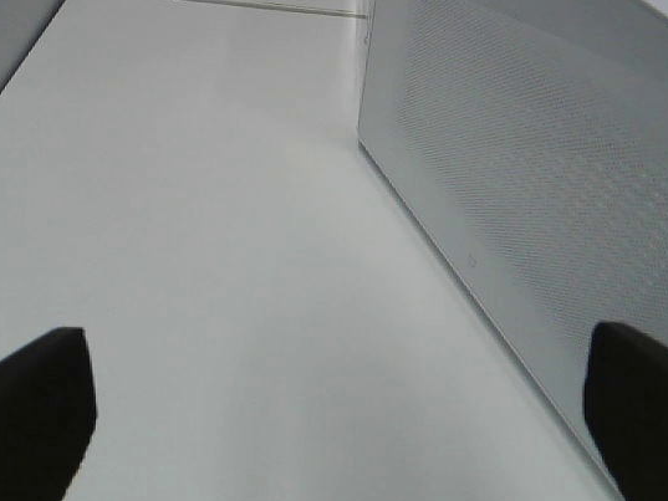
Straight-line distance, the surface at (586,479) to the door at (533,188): 17.3 centimeters.
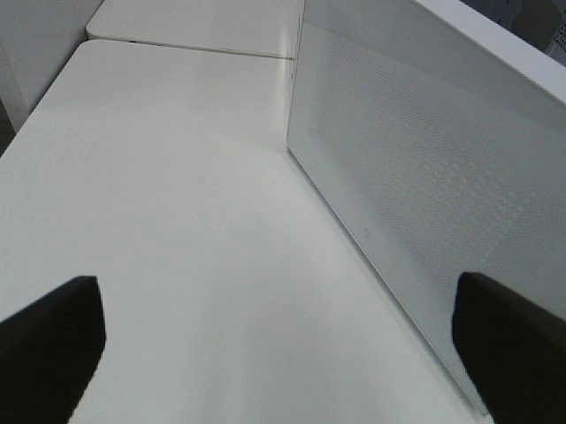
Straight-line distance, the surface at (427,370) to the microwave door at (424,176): 16.7 centimeters.
